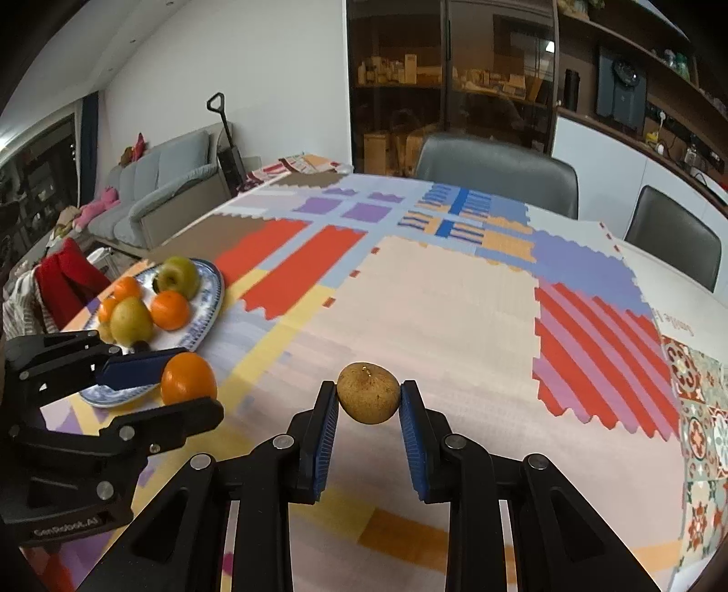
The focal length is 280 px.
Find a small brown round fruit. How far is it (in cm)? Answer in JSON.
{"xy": [367, 389], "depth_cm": 10.5}
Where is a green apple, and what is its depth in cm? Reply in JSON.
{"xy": [178, 274], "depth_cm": 23.3}
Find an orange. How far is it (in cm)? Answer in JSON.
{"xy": [188, 377], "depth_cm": 10.8}
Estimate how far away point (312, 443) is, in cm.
7.7
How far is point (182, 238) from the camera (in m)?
0.380
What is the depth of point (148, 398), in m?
0.172
